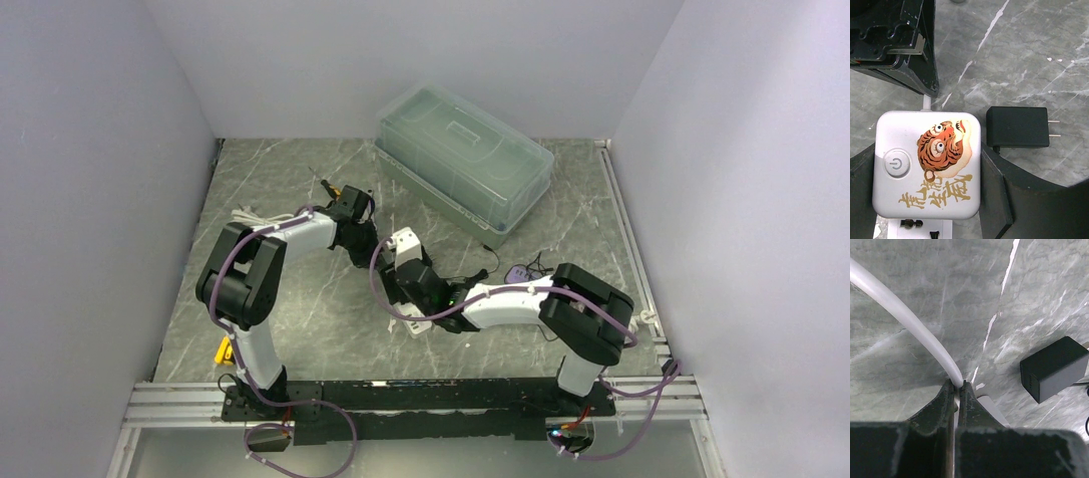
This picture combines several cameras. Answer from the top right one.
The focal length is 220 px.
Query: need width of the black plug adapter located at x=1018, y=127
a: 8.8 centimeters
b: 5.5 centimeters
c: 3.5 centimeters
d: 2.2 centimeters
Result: c
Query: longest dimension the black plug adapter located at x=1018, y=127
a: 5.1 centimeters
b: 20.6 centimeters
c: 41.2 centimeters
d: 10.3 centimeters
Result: a
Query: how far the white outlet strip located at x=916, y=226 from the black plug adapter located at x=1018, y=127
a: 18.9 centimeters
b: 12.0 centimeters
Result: b
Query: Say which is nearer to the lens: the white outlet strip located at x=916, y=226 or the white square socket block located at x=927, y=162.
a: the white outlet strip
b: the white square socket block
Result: b
